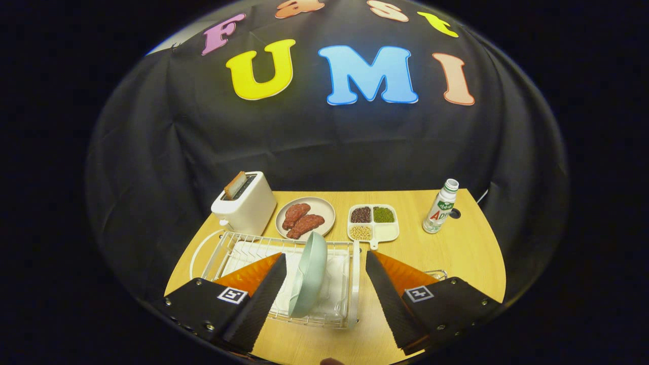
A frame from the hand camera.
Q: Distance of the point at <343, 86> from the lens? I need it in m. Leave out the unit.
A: 0.479
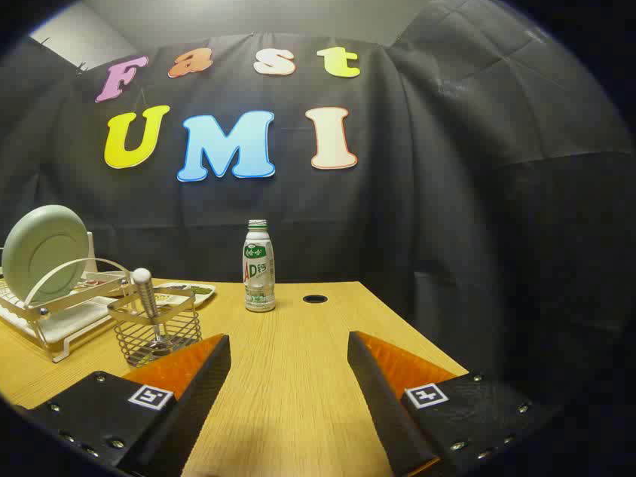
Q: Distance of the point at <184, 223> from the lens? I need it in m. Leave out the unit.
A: 0.746
